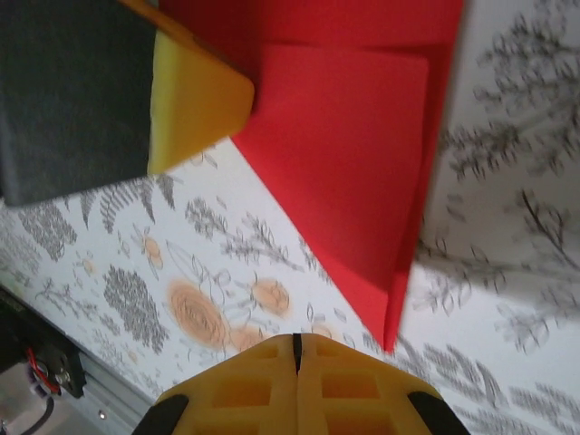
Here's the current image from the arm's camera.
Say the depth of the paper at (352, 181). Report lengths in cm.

10.7 centimetres

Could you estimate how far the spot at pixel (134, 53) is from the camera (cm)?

7.6 centimetres

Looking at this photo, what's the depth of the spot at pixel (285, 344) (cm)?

8.3 centimetres

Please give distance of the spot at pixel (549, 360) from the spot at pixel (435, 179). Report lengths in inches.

2.4 inches

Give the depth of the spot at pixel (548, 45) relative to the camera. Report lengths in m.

0.074 metres

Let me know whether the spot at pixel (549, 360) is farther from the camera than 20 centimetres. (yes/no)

no

